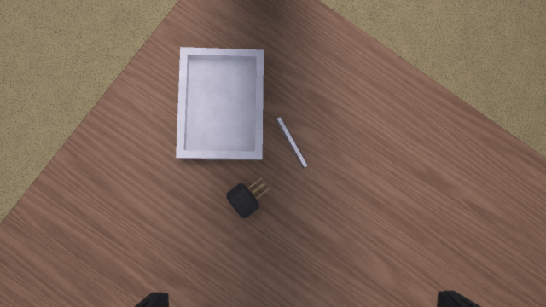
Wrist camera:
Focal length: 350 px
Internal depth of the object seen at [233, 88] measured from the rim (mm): 11
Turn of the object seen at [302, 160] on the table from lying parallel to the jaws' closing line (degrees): 61
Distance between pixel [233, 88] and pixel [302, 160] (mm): 107
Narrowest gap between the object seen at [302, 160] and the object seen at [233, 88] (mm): 14
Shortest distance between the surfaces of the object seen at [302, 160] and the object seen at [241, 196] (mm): 43
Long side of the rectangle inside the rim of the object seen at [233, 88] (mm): 100
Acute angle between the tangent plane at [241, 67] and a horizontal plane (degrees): 0
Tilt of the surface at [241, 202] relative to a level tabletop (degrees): 0
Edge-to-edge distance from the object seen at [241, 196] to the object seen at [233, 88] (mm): 19
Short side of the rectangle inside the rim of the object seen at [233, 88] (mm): 72
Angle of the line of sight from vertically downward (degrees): 7
